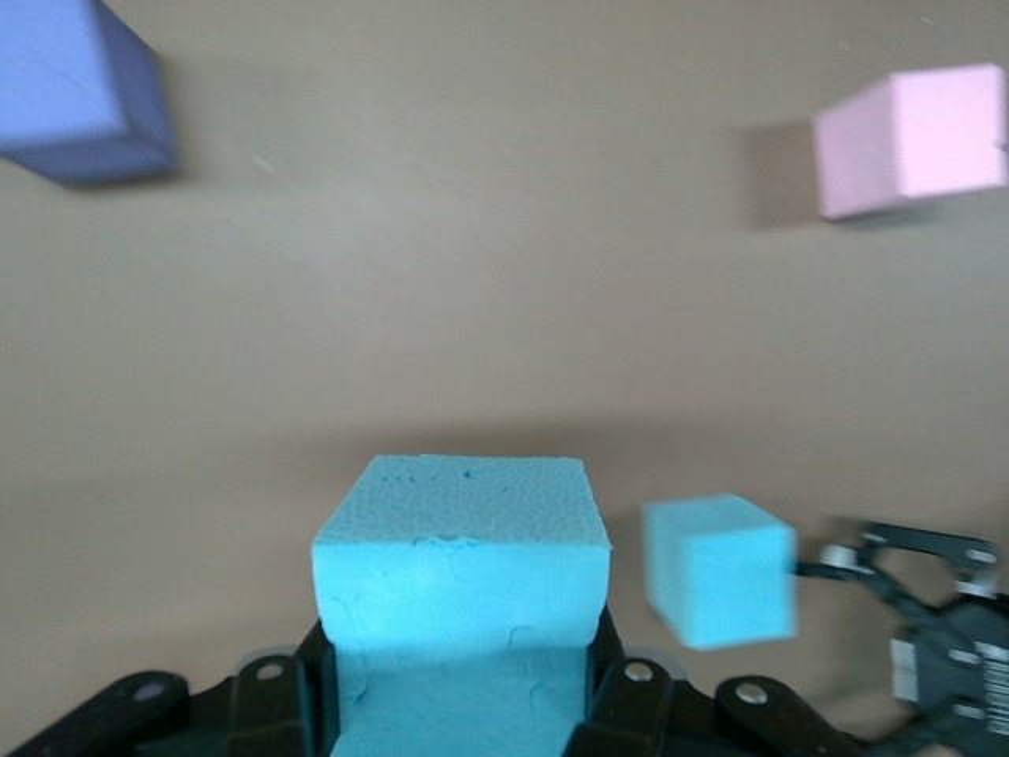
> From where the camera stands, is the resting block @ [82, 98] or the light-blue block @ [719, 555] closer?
The resting block
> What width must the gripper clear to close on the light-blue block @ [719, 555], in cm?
9 cm
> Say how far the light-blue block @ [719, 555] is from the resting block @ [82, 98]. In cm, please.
36 cm
